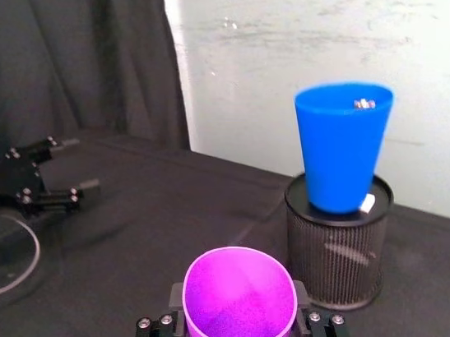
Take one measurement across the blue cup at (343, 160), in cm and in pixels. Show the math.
Physical span ≈ 9.7 cm
Opposite edges: (343, 83), (343, 213)
Span in the image = 213 - 83 = 130 px
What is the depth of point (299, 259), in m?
0.281
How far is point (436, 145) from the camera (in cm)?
60.2
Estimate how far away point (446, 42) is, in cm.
52.4
